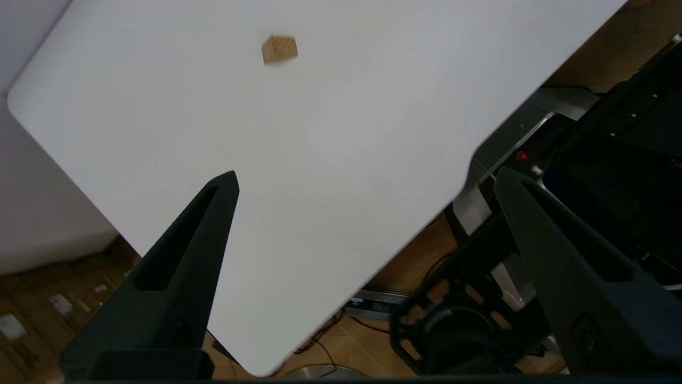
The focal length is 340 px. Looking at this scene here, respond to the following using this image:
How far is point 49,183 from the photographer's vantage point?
761mm

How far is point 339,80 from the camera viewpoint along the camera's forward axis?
1.474 ft

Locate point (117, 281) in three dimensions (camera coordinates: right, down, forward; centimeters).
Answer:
(-85.8, 31.9, 127.8)

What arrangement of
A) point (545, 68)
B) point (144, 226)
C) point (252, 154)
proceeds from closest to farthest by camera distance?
1. point (545, 68)
2. point (252, 154)
3. point (144, 226)

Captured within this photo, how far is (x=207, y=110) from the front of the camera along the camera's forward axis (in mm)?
484

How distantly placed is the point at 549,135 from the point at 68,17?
733mm

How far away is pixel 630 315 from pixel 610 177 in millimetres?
434

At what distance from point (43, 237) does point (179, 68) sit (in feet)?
2.54

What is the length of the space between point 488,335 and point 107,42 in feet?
2.17

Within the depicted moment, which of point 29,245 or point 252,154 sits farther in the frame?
point 29,245

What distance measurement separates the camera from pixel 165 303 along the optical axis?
71 millimetres

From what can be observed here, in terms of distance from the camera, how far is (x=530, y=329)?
0.43 m

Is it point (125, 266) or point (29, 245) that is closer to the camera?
point (29, 245)

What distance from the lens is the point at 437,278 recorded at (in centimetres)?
45.6

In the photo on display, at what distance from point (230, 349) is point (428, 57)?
48.5 centimetres

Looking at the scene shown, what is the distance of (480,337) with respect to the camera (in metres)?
0.39

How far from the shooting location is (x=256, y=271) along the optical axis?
48.6 centimetres

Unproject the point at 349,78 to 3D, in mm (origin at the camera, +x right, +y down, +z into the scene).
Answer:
(4, -154, 447)

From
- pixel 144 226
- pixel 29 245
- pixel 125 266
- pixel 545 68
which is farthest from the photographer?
pixel 125 266

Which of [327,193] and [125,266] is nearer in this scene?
[327,193]

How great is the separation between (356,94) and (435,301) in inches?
11.47

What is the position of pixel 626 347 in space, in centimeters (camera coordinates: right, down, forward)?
(5.4, 2.9, 6.6)

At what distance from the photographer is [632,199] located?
0.40m
